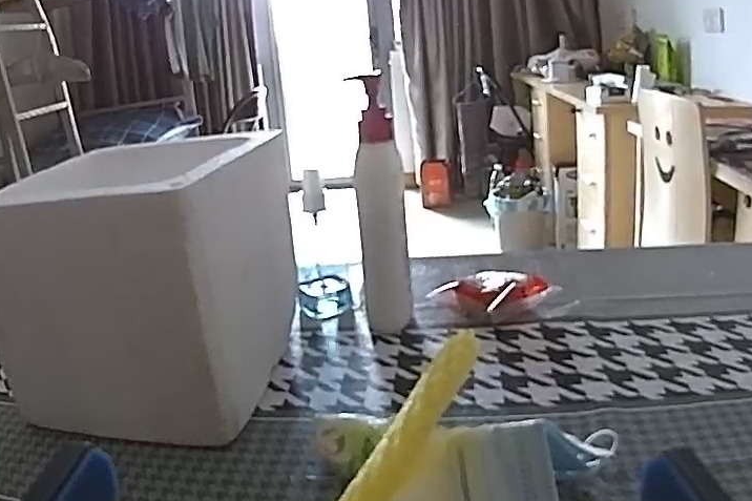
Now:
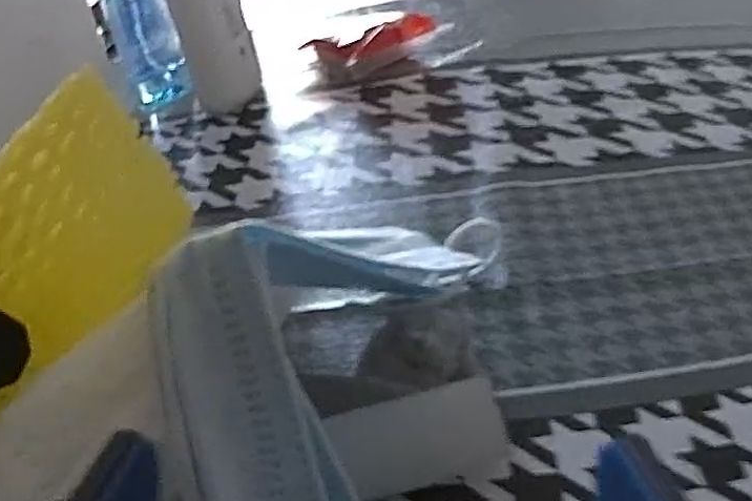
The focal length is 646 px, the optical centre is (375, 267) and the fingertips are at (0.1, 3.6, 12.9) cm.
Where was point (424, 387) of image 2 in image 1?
out of view
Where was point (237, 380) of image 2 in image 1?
[524, 497]
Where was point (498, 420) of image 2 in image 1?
out of view
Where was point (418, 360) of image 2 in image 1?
out of view
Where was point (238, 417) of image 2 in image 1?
out of view
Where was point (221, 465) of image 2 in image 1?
out of view
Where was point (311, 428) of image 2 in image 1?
out of view
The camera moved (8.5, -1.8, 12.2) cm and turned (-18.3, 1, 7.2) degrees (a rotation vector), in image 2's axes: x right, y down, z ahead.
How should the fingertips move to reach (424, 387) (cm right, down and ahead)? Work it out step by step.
In image 1: out of view, so can't triangulate
Estimated depth ≈ 15.7 cm
Right of the camera = (x - centre x) × depth / focal length = (424 - 375) × 15.7 / 646 = 1.2 cm
Down from the camera = (y - centre y) × depth / focal length = (387 - 267) × 15.7 / 646 = 2.9 cm
Offset = (right, down, depth) - fingertips = (1.2, 2.9, 15.7) - (0.1, 3.6, 12.9) = (1.1, -0.7, 2.8) cm
Would the fingertips close on that exact spot? no
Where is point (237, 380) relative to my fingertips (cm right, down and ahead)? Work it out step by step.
In image 1: (524, 497)
Lens distortion: too large to triangulate
Estimated depth ≈ 11.6 cm
Right of the camera = (x - centre x) × depth / focal length = (237 - 375) × 11.6 / 646 = -2.5 cm
Down from the camera = (y - centre y) × depth / focal length = (380 - 267) × 11.6 / 646 = 2.0 cm
Offset = (right, down, depth) - fingertips = (-2.5, 2.0, 11.6) - (0.1, 3.6, 12.9) = (-2.6, -1.6, -1.3) cm
Would the fingertips close on that exact spot? no
